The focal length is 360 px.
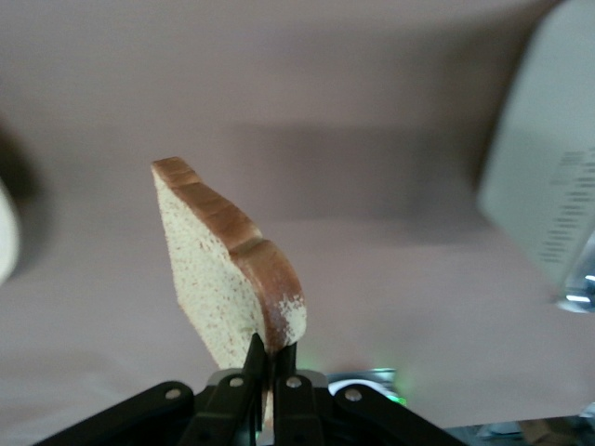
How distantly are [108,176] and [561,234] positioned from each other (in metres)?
0.451

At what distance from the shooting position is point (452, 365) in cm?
68.8

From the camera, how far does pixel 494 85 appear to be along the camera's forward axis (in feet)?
1.239

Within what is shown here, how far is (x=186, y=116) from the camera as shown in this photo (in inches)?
14.32

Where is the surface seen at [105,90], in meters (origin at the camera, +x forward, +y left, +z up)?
(0.341, 0.186, 0.128)

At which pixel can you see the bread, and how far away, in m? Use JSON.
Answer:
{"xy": [229, 268], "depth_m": 0.141}

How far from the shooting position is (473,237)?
0.499m

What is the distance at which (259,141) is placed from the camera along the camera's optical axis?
388mm

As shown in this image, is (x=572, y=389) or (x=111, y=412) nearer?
(x=111, y=412)

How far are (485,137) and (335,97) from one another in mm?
185

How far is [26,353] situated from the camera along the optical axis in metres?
0.545

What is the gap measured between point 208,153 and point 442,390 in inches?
26.66

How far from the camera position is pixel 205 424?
9.0 centimetres

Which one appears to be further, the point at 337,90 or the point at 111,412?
the point at 337,90

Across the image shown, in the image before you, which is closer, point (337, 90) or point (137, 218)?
point (337, 90)

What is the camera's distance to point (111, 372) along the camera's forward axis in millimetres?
594

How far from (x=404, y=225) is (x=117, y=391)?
0.566m

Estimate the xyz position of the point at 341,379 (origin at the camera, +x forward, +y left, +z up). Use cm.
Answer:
(67.9, -7.9, -29.4)
